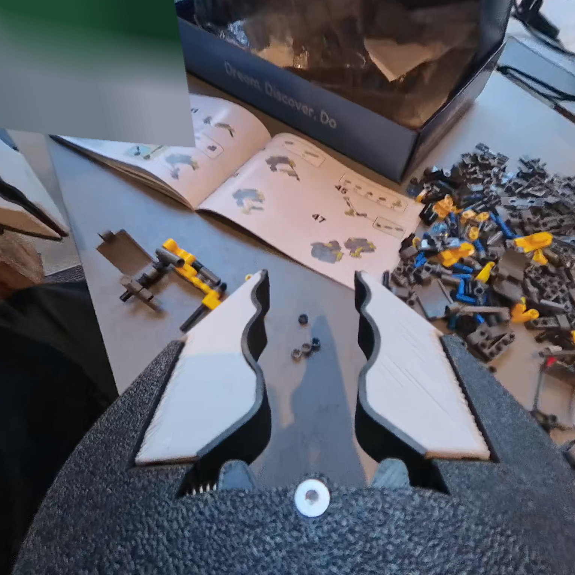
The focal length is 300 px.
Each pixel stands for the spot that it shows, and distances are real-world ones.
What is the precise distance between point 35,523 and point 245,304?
7.3 cm

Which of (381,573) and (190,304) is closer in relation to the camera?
(381,573)

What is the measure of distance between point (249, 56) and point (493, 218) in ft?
0.961

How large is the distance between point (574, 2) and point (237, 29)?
328.0 cm

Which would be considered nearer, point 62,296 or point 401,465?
point 401,465

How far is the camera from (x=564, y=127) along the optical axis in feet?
1.205

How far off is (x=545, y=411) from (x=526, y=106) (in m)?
0.410

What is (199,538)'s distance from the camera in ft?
0.150

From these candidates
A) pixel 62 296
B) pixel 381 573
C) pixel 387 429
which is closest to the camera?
pixel 381 573

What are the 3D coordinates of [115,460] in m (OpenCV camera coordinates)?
(-0.034, 0.035, 0.062)

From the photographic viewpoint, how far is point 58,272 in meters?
1.074

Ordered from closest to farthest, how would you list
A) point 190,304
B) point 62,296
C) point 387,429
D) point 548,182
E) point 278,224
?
1. point 387,429
2. point 190,304
3. point 278,224
4. point 548,182
5. point 62,296

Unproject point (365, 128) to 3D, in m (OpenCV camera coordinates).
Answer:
(0.077, -0.151, 0.291)

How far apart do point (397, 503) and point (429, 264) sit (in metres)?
0.237

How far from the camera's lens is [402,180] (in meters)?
0.305

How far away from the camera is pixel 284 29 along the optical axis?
324 millimetres

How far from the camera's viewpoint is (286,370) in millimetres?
208

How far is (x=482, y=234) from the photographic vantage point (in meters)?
0.270

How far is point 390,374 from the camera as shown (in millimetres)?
78

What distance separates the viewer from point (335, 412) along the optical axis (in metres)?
0.192

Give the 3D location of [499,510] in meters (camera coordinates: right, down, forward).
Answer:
(0.038, 0.040, 0.048)

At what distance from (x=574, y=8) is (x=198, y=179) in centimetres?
336.0

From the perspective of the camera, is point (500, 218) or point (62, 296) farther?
point (62, 296)
